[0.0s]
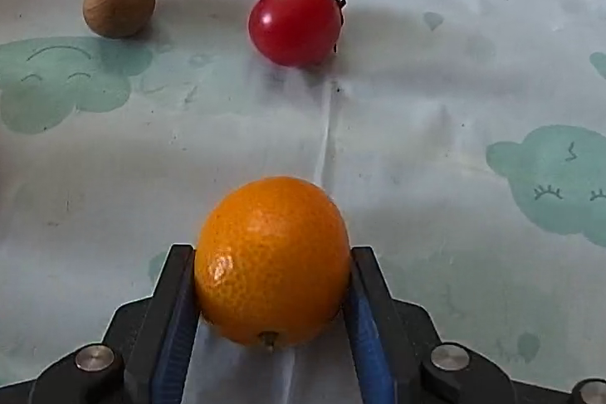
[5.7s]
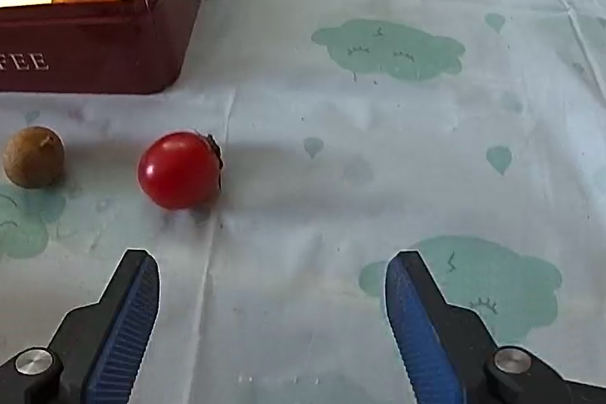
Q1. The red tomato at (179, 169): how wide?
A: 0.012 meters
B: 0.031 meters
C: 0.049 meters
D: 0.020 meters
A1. B: 0.031 meters

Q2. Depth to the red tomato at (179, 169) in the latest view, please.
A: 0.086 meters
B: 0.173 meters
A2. B: 0.173 meters

